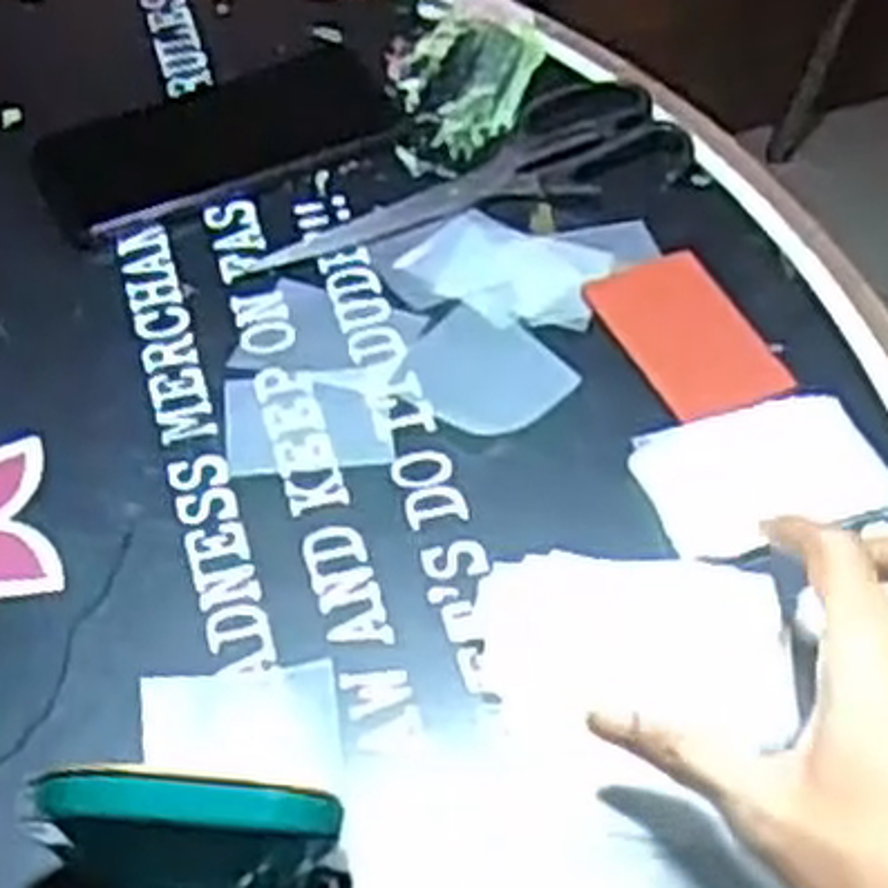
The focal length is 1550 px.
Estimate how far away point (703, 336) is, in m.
0.62
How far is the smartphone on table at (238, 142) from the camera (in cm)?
72.2
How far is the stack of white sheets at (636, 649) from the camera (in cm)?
52.1
